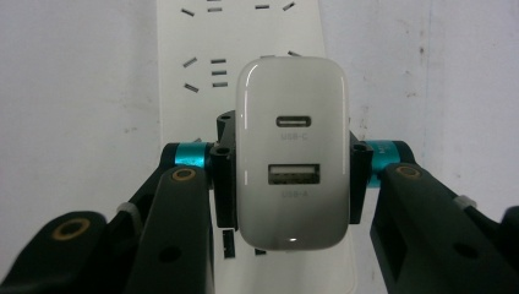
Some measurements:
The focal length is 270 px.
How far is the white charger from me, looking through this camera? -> The distance between the lens and the white charger is 78 millimeters.
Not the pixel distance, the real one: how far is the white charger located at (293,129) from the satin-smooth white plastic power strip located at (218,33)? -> In the real scene, the white charger located at (293,129) and the satin-smooth white plastic power strip located at (218,33) are separated by 85 millimeters, point to point.
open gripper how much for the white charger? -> To grasp the white charger, the gripper must open about 33 millimeters.
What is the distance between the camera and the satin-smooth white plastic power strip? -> From the look of it, the satin-smooth white plastic power strip is 137 millimeters from the camera.
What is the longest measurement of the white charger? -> The true length of the white charger, not its pixel size, is 57 millimeters.
